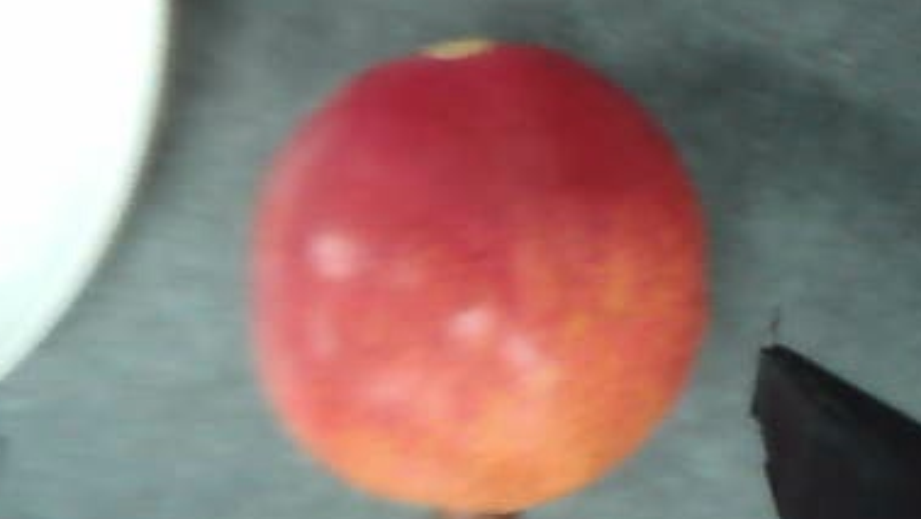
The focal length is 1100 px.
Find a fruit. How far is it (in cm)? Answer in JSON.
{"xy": [483, 291], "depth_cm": 15.9}
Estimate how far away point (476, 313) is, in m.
0.159
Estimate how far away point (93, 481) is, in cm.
26.0
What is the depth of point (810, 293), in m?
0.212
